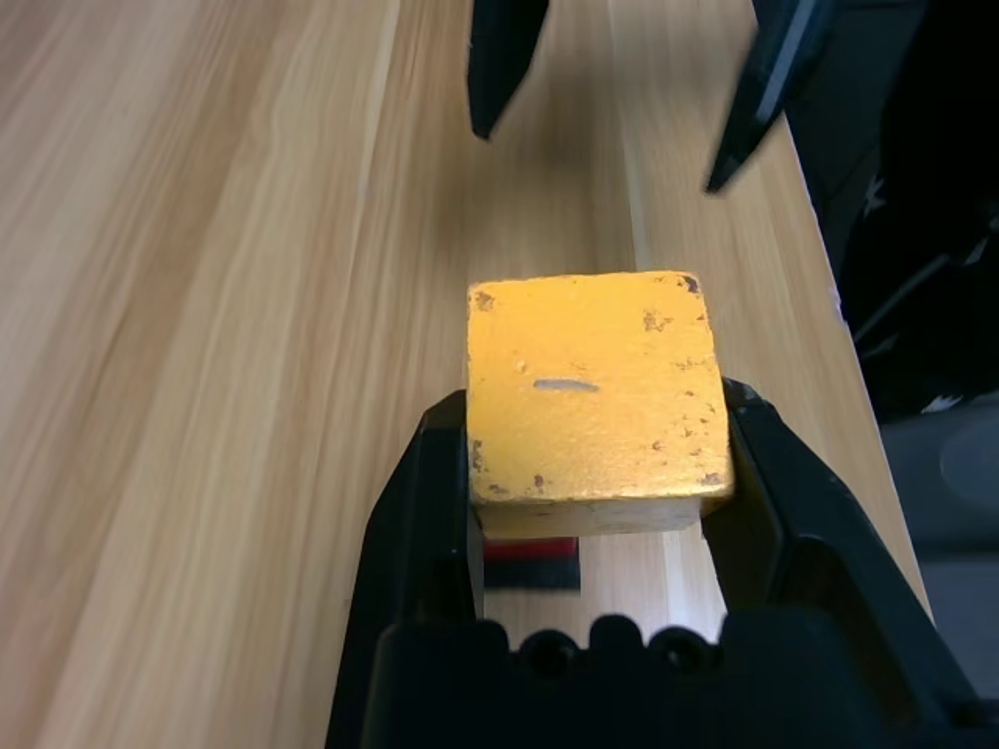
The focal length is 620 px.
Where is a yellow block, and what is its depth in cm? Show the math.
Pixel: (598, 420)
Edge pixels: (467, 412), (721, 396)
Apparent size = √((721 − 467)² + (412 − 396)²) = 255 px
Real size ≈ 4.3 cm
Depth = focal length × real size / apparent size = 620 × 4.3 / 255 = 10.5 cm
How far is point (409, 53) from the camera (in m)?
0.39
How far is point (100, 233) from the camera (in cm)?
31.5
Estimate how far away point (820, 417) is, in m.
0.26
